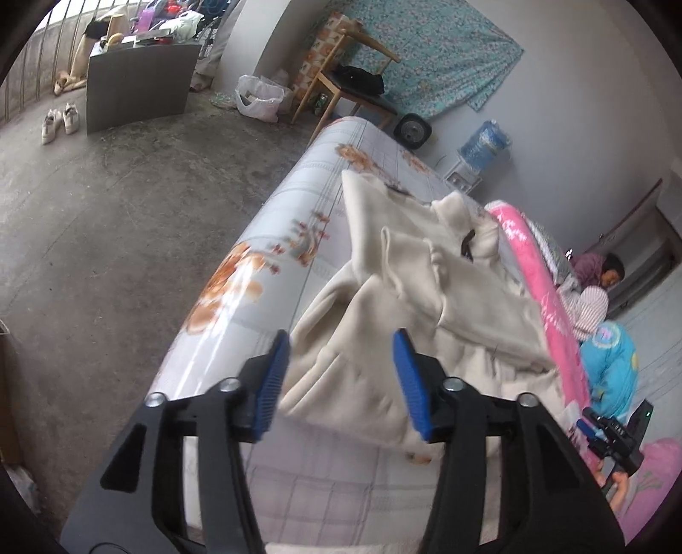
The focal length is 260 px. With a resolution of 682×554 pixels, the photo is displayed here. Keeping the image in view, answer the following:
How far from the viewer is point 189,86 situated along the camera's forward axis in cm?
87.9

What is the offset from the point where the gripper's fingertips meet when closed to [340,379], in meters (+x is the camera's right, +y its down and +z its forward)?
(-0.001, 0.045, 0.053)

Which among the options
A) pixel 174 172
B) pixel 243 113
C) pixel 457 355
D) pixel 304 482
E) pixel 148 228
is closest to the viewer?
pixel 304 482

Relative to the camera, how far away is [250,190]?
0.969 m

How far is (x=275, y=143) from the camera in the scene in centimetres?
123.5

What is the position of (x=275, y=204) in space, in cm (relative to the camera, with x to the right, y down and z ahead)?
(-8.1, -8.4, 30.6)

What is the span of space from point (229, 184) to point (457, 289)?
0.915 m

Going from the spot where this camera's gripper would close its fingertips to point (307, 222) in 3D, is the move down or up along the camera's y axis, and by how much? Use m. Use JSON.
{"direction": "up", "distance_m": 0.090}

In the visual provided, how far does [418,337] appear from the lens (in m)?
0.241

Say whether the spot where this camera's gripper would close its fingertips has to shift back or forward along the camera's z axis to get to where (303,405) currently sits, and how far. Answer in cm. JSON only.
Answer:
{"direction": "forward", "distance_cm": 3.5}

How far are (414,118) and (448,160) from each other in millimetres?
463

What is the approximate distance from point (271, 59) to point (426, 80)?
1.114m

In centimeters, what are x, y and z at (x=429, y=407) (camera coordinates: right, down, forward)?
(2.6, 4.1, 6.9)

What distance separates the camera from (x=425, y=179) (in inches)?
23.34

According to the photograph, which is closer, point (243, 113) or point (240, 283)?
point (240, 283)

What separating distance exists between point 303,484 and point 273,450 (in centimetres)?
3.4

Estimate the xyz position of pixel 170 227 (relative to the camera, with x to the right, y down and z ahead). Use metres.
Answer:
(-0.550, -0.144, 0.703)

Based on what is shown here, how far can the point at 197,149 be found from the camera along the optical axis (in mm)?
932

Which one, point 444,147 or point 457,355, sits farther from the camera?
point 444,147

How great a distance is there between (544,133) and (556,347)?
6.729ft

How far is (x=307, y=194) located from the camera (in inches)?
12.46

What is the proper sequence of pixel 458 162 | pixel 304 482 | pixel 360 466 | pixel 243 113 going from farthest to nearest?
pixel 458 162
pixel 243 113
pixel 360 466
pixel 304 482

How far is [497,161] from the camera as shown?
70.42 inches

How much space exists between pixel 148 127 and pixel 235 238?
792mm

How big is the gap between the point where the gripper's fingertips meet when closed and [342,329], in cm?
7.5

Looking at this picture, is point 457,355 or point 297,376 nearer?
point 297,376

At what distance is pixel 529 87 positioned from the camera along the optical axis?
4.103ft
